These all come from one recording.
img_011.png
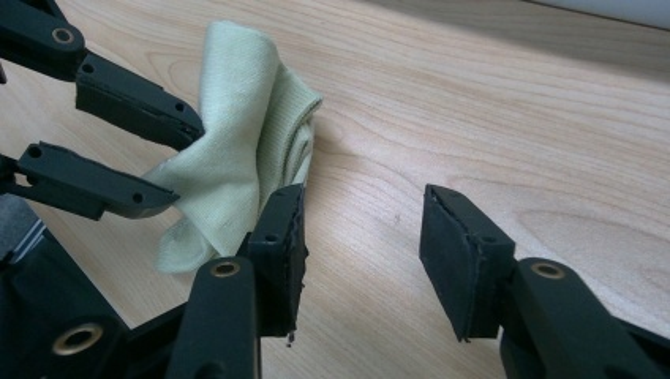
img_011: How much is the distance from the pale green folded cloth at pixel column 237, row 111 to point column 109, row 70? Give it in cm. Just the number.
4.2
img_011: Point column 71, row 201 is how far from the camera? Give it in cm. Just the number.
10.2
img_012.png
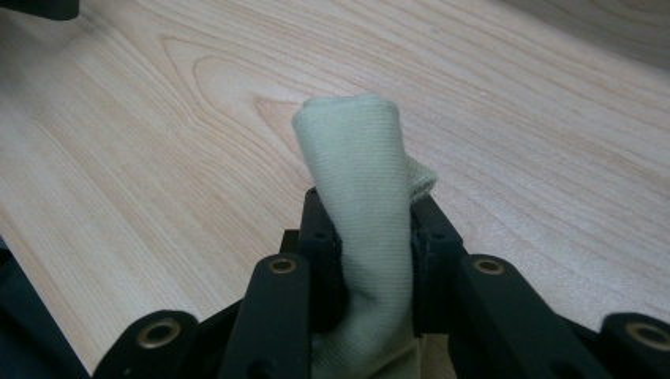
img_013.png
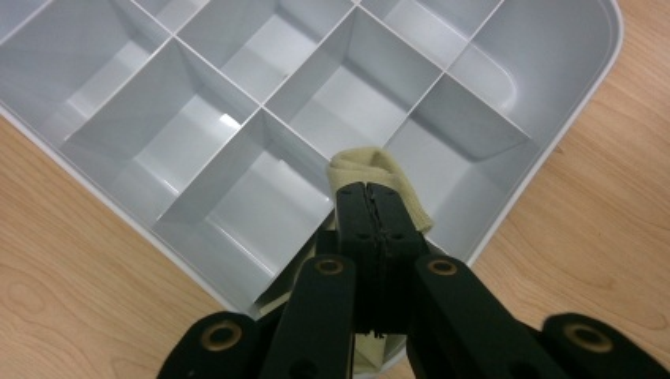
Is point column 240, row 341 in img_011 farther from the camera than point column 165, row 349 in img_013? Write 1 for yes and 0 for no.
0
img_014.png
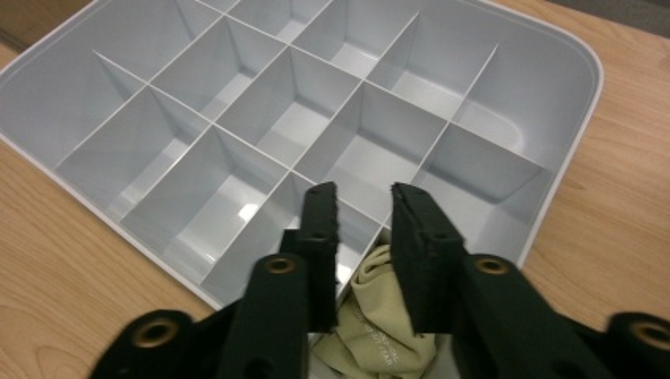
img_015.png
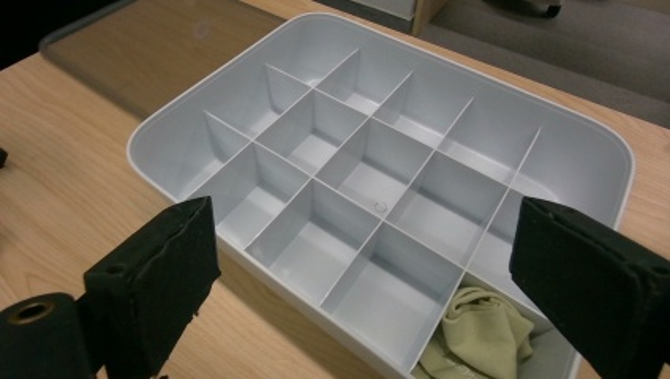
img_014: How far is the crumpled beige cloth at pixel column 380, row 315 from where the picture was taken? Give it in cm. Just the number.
17.9
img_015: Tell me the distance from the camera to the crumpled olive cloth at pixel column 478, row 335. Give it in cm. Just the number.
20.7
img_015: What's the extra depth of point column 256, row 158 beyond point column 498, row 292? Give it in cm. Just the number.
8.5
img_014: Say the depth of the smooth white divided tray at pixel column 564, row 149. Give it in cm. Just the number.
18.0
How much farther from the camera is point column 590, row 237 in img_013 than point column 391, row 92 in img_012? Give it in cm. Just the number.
10.0
